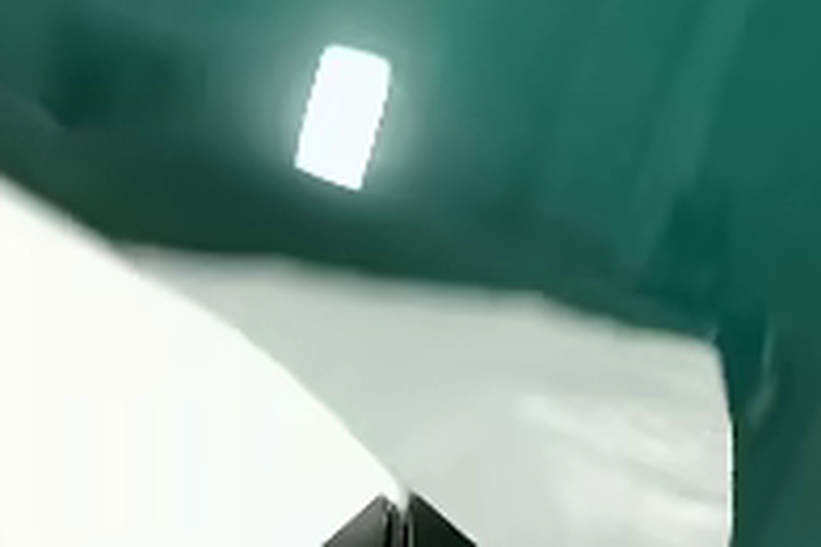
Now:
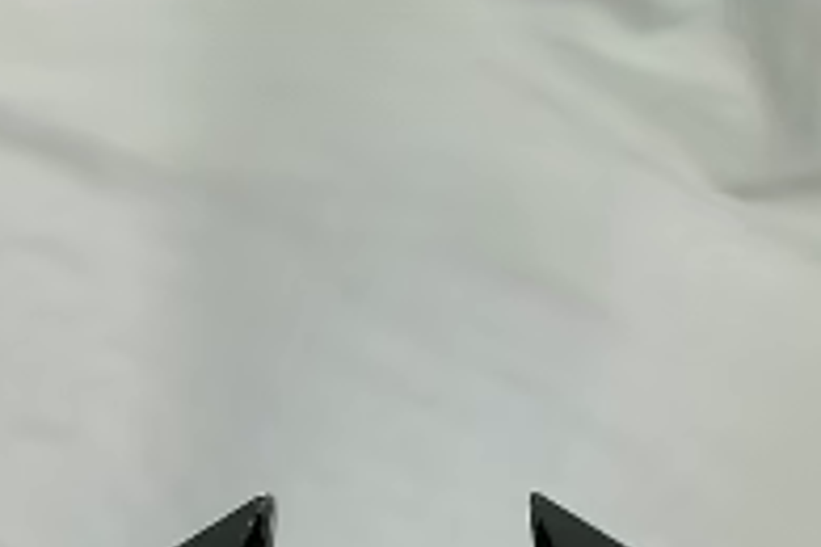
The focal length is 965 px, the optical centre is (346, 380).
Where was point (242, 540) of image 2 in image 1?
on the gripper
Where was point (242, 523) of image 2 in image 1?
on the gripper
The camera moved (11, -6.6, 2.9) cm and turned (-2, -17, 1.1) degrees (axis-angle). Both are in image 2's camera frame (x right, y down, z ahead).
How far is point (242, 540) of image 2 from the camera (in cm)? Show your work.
Same point in image 1: it moves with the camera, so can't triangulate
Depth by eye ~ 14.6 cm
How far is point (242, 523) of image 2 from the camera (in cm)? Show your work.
Same point in image 1: it moves with the camera, so can't triangulate
Depth by eye ~ 15.5 cm
